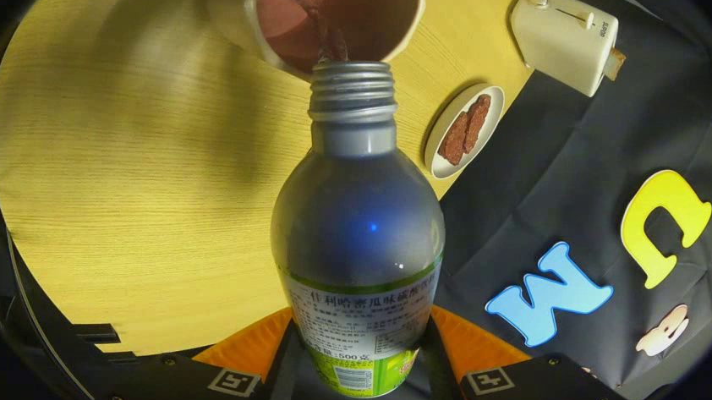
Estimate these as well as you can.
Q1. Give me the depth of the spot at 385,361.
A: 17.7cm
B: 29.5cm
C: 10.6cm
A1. C: 10.6cm

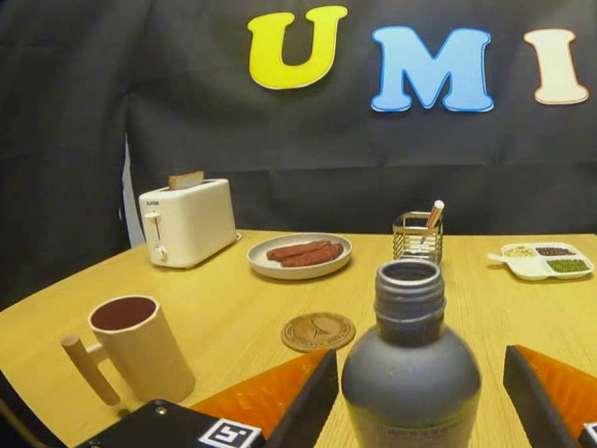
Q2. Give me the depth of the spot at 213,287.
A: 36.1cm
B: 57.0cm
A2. B: 57.0cm

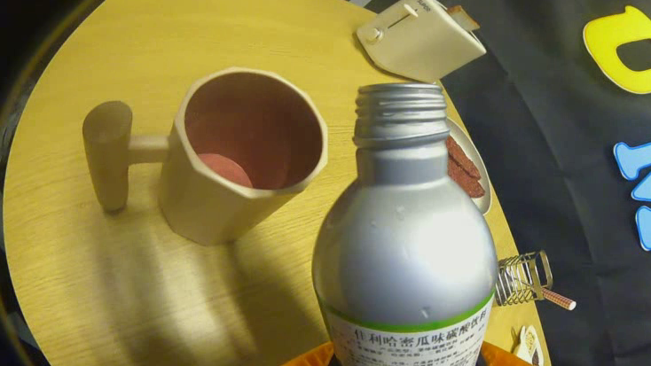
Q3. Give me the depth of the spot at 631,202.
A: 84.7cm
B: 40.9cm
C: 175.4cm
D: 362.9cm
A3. B: 40.9cm

